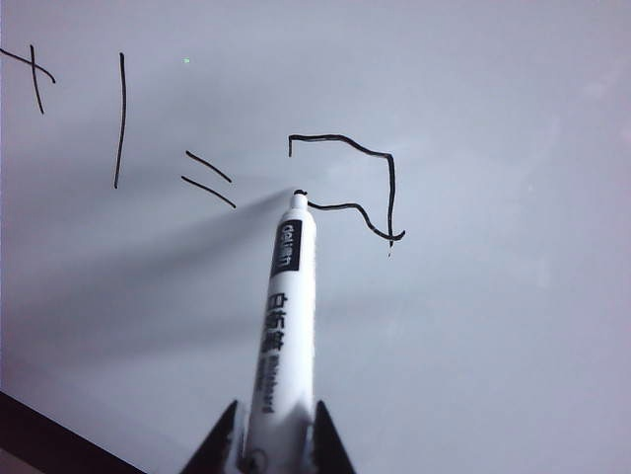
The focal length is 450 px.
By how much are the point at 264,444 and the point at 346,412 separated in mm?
190

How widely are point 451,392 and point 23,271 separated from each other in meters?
0.283

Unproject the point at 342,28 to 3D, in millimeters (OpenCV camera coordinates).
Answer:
(8, -74, 160)

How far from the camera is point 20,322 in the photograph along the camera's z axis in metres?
0.340

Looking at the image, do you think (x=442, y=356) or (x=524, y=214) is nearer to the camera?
(x=524, y=214)

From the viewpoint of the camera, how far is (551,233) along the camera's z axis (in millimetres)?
169

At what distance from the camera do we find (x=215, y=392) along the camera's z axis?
0.970ft

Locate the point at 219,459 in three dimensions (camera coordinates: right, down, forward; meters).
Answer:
(-0.018, 0.039, 0.078)

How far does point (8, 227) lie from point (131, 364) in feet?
0.393

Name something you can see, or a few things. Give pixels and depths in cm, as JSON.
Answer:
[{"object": "marker pen", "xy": [287, 327], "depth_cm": 11.9}]

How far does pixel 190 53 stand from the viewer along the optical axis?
18.5 centimetres

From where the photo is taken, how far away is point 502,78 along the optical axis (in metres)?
0.150

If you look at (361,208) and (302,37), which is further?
(361,208)

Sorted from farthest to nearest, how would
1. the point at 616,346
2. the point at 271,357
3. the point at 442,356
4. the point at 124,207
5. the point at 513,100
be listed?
the point at 124,207
the point at 442,356
the point at 616,346
the point at 513,100
the point at 271,357

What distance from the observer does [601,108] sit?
144 millimetres

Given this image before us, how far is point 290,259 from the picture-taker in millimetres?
142

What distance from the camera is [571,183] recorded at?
0.158 m

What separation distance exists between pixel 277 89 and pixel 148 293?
0.156m
